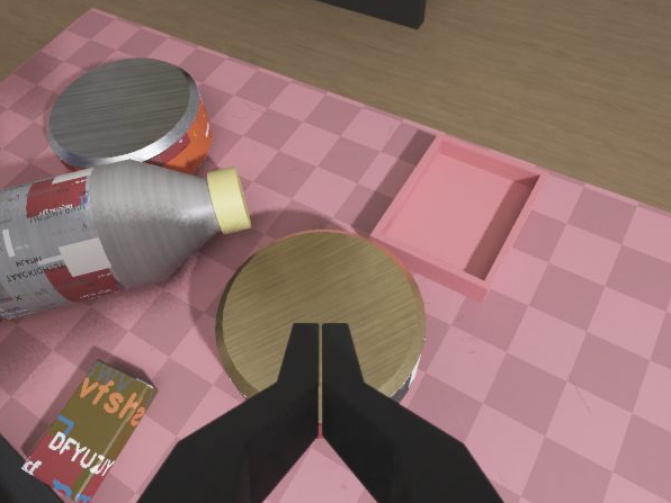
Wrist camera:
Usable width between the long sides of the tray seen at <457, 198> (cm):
5.3 cm
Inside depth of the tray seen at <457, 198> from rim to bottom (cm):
1.1 cm
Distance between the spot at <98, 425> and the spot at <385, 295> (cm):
13.0 cm
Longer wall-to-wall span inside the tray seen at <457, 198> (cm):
6.9 cm
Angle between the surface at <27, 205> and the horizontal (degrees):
2 degrees
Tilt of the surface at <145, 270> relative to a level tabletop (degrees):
87 degrees
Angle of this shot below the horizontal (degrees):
58 degrees
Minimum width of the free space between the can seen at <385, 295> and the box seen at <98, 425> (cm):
3.4 cm
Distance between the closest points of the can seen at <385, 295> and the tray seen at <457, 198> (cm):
1.2 cm
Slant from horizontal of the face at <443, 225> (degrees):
0 degrees
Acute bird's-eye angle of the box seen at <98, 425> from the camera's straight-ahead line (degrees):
29 degrees
